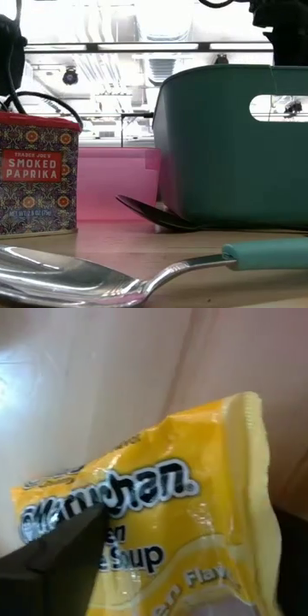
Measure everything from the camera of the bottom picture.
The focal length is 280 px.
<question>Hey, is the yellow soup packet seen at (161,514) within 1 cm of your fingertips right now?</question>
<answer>No</answer>
